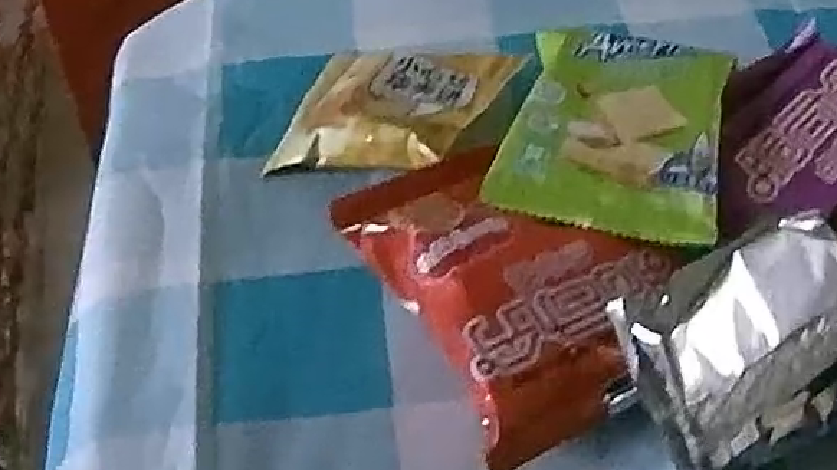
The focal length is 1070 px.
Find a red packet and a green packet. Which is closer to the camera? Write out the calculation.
Red packet: pixel (538, 316), depth ≈ 29.4 cm
Green packet: pixel (610, 137), depth ≈ 32.5 cm
Depths: 29.4 < 32.5
Closer to the camera: red packet
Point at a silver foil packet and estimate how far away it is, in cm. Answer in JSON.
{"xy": [739, 360], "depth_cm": 26.8}
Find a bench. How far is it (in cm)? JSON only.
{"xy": [322, 410], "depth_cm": 31.1}
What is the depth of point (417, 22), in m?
0.43
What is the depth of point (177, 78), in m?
0.41
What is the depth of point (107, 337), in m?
0.33
